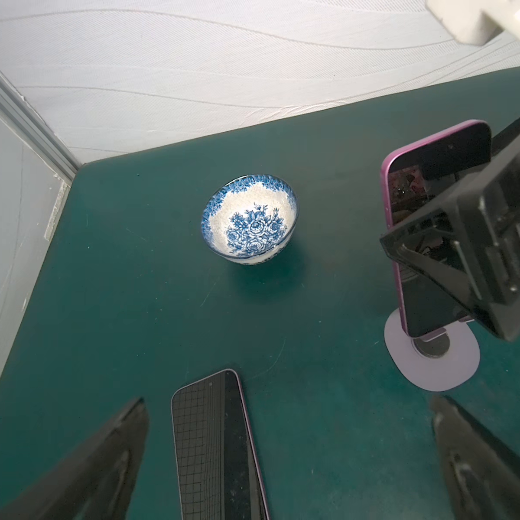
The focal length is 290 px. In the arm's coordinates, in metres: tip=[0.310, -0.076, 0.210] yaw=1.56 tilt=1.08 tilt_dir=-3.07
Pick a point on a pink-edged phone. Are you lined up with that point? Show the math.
Pink-edged phone: pixel (424, 167)
Where the gripper would land, going straight down: (319, 448)
Error right in the image ≈ 0.082 m
Error up in the image ≈ 0.125 m
Image right, in the arm's axes = (cos(yaw), sin(yaw)) = (cos(1.56), sin(1.56)) = (0.011, 1.000)
Image up, in the arm's axes = (-sin(yaw), cos(yaw)) = (-1.000, 0.011)
Move = error right · image right + error up · image up = 0.082 · (0.011, 1.000) + 0.125 · (-1.000, 0.011) = (-0.124, 0.083) m
New position = tip + move = (0.310, -0.076) + (-0.124, 0.083) = (0.186, 0.007) m
Length of the move = √((-0.124)² + 0.083²) = 0.149 m
Lined up (within 0.02 m)? 0.149 ≥ 0.02, so no
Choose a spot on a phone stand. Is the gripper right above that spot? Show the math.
Phone stand: pixel (436, 360)
Where the gripper would land, going straight down: (319, 448)
Error right in the image ≈ 0.118 m
Error up in the image ≈ 0.065 m
Image right, in the arm's axes = (cos(yaw), sin(yaw)) = (cos(1.56), sin(1.56)) = (0.011, 1.000)
Image up, in the arm's axes = (-sin(yaw), cos(yaw)) = (-1.000, 0.011)
Move = error right · image right + error up · image up = 0.118 · (0.011, 1.000) + 0.065 · (-1.000, 0.011) = (-0.064, 0.119) m
New position = tip + move = (0.310, -0.076) + (-0.064, 0.119) = (0.246, 0.043) m
Length of the move = √((-0.064)² + 0.119²) = 0.135 m
Lined up (within 0.02 m)? 0.135 ≥ 0.02, so no
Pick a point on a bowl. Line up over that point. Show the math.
Bowl: pixel (251, 212)
Where the gripper would land, going straight down: (319, 448)
Error right in the image ≈ -0.074 m
Error up in the image ≈ 0.253 m
Image right, in the arm's axes = (cos(yaw), sin(yaw)) = (cos(1.56), sin(1.56)) = (0.011, 1.000)
Image up, in the arm's axes = (-sin(yaw), cos(yaw)) = (-1.000, 0.011)
Move = error right · image right + error up · image up = -0.074 · (0.011, 1.000) + 0.253 · (-1.000, 0.011) = (-0.254, -0.071) m
New position = tip + move = (0.310, -0.076) + (-0.254, -0.071) = (0.056, -0.147) m
Length of the move = √((-0.254)² + (-0.071)²) = 0.264 m
Already lined up (within 0.02 m)? 0.264 ≥ 0.02, so no
